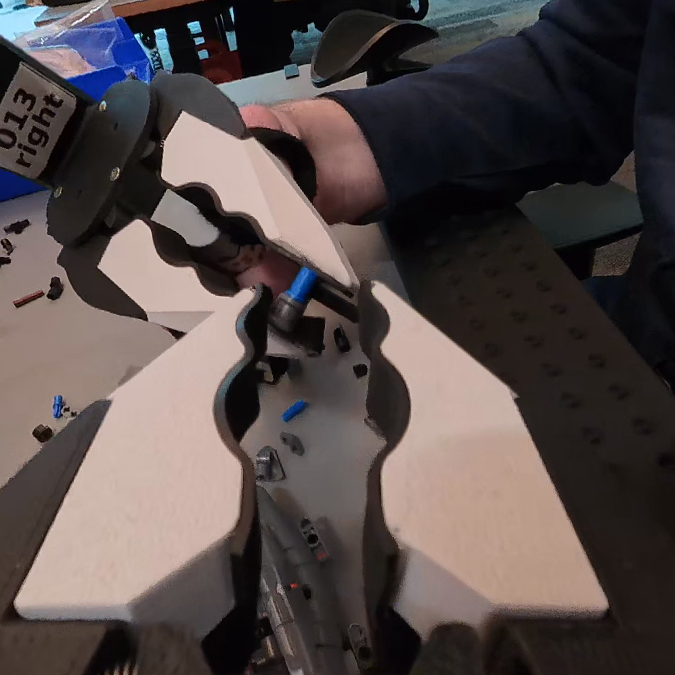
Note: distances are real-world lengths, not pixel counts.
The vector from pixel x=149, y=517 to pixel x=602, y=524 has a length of 6 cm.
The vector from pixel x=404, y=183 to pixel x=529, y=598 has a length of 33 cm.
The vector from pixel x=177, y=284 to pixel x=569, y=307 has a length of 23 cm.
